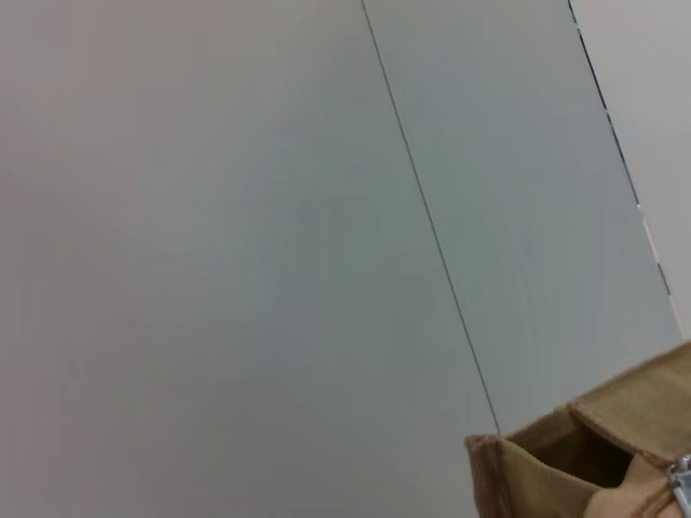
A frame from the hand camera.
**Question:** hey which is further back, pixel (x=666, y=123) or pixel (x=449, y=71)
**Answer:** pixel (x=666, y=123)

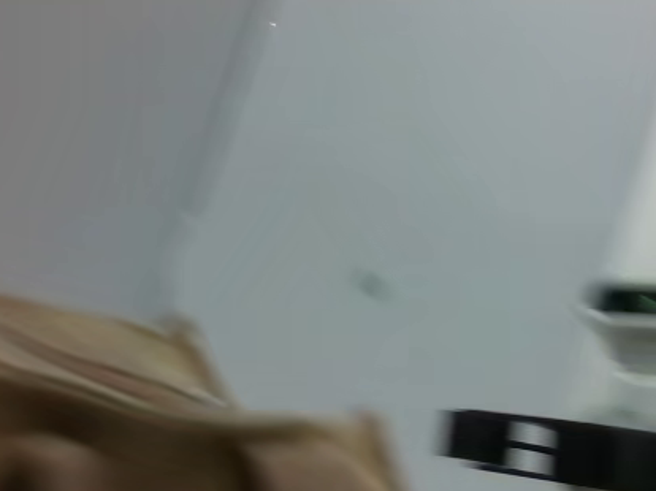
**Question:** hey which is further back, pixel (x=438, y=243) or pixel (x=194, y=19)
**Answer:** pixel (x=438, y=243)

